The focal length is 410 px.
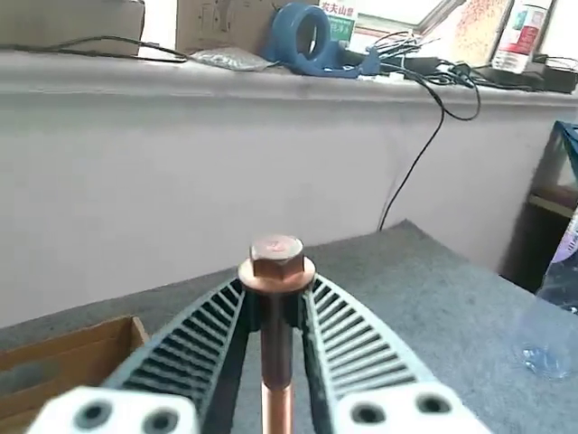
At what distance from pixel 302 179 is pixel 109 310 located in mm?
294

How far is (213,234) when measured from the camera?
0.524 m

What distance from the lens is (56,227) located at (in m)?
0.410

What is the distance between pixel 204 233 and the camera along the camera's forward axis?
1.691ft

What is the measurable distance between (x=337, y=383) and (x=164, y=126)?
1.298 feet

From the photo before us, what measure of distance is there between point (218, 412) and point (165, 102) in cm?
38.4

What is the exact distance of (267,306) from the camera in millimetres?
114

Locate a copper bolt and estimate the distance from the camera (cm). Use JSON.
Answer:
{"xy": [275, 316], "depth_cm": 11.6}

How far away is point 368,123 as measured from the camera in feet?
1.998

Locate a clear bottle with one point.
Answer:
(551, 325)

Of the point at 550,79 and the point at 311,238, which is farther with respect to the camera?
the point at 550,79

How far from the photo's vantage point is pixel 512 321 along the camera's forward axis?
21.49 inches

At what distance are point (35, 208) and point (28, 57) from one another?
0.465 ft

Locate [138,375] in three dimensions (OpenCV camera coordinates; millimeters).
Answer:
(-29, 33, 84)

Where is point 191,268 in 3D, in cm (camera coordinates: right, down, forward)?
(-11.6, 7.0, 52.1)

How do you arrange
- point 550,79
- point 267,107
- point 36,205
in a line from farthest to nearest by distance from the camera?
point 550,79 > point 267,107 > point 36,205

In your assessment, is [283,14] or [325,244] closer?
[283,14]

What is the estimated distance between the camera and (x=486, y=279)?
0.637 m

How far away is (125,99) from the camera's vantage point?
394 mm
